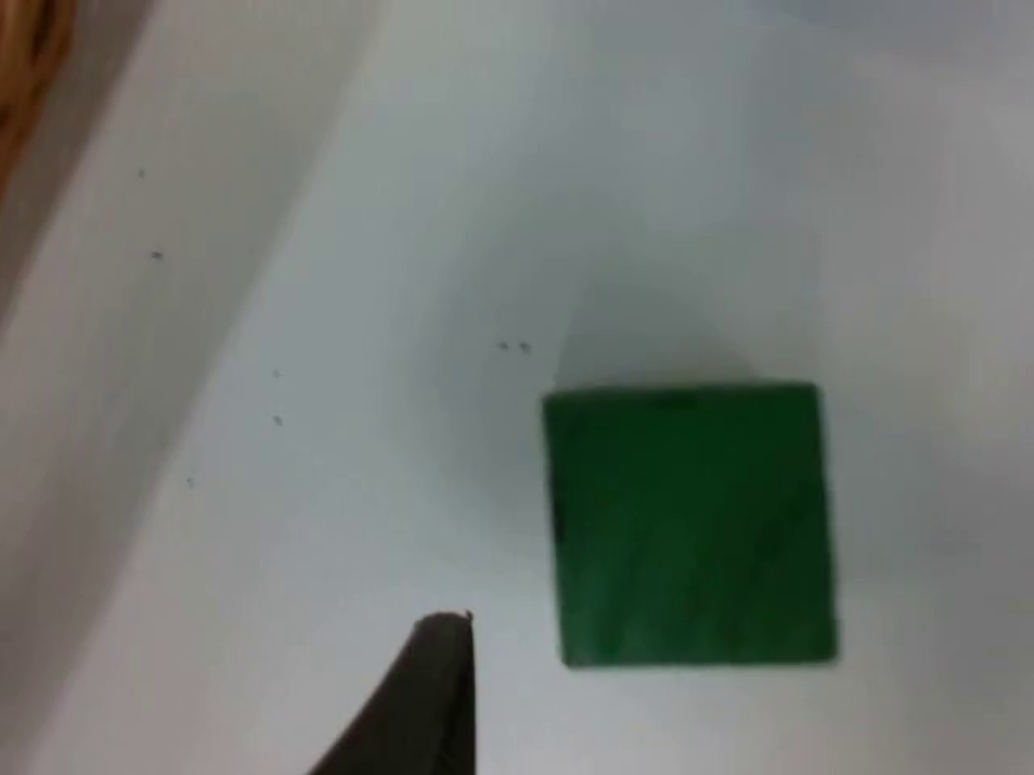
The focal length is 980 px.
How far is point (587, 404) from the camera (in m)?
0.175
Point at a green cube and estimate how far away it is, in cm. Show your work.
Location: (692, 525)
Edge pixels: (682, 384), (698, 663)
Span in pixels = √((698 − 682)² + (663 − 384)²) = 279 px
Real span ≈ 5.0 cm
Distance = focal length × real span ÷ span in pixels = 980 × 5.0 ÷ 279 = 17.6 cm
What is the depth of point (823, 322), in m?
0.219
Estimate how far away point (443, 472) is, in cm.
22.7
